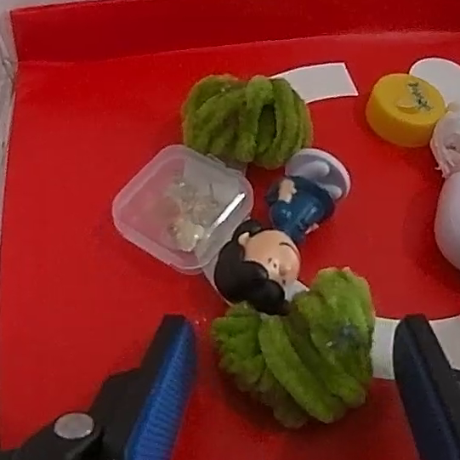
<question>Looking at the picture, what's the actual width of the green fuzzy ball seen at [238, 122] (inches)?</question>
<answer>0.9</answer>
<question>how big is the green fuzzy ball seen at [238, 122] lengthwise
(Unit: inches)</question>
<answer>1.5</answer>
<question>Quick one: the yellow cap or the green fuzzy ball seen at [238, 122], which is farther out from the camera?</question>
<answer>yellow cap</answer>
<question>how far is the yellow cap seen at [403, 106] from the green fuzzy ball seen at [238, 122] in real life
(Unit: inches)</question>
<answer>2.7</answer>
